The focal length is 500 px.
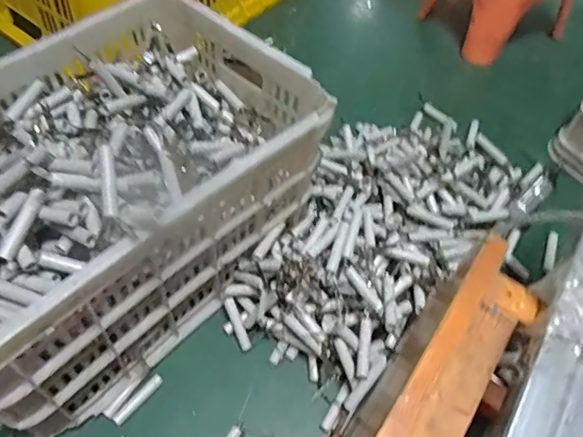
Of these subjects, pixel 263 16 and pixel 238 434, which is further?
pixel 263 16

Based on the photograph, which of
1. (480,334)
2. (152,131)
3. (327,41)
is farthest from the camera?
(327,41)

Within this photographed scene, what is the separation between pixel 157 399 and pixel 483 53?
0.993 meters

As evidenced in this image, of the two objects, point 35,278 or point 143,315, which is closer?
point 35,278

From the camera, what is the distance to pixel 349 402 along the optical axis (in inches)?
25.94

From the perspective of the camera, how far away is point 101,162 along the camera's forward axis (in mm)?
511

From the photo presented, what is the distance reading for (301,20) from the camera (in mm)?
1193

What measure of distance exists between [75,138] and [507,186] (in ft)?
2.383

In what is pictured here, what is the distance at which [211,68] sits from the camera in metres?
0.774

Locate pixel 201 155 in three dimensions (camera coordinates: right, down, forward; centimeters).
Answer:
(-11.7, -8.1, 63.4)

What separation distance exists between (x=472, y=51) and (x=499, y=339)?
2.772 ft

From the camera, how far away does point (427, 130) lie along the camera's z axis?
98.2 centimetres

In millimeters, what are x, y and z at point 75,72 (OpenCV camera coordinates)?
(-310, -209, 694)

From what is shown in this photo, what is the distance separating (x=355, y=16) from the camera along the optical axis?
122.4 cm

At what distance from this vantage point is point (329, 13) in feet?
3.990

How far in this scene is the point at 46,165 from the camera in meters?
0.509

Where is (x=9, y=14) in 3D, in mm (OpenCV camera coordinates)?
(-647, -468, 1102)

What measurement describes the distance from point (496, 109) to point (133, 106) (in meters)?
0.805

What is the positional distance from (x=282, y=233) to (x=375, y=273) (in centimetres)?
15.2

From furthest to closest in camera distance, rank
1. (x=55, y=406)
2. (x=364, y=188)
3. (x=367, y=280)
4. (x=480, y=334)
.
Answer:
(x=364, y=188) > (x=367, y=280) > (x=55, y=406) > (x=480, y=334)

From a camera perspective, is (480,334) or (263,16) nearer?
(480,334)

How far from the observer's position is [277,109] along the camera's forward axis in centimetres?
73.0

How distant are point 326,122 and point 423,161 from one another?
312 mm
